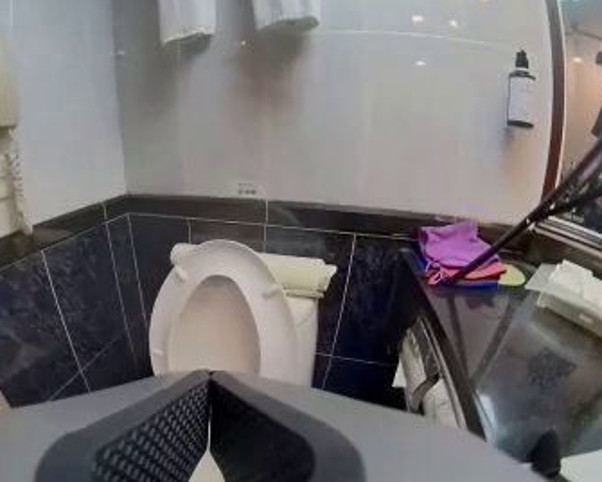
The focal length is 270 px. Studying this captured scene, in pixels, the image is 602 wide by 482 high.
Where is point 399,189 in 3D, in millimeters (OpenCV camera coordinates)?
(238, -119, 662)

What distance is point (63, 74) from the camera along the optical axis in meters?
0.42

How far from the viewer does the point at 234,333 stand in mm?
585

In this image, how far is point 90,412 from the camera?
5.3 cm

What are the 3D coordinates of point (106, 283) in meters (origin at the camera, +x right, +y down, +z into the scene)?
(-0.582, 0.138, 0.682)

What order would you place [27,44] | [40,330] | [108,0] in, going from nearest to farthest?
[27,44], [40,330], [108,0]

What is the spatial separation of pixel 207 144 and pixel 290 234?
32.5cm

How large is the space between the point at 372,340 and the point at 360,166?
19.68 inches

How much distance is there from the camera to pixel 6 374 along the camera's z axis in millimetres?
337

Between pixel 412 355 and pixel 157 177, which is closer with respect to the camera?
pixel 412 355

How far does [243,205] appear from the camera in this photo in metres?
0.71

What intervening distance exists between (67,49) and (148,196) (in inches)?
18.77

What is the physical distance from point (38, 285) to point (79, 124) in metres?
0.43

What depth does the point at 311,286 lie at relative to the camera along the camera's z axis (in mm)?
656

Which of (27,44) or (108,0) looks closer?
(27,44)

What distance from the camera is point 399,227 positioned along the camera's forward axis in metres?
0.69

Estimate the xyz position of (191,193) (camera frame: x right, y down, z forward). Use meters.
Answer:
(-0.302, -0.136, 0.712)

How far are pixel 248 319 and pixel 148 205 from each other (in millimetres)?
481

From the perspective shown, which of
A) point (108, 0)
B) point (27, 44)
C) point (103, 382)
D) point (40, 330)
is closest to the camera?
point (27, 44)

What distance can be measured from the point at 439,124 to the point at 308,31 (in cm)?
36.1

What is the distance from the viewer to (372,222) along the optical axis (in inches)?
27.31

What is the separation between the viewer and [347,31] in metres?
0.54

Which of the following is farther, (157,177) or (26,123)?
(157,177)
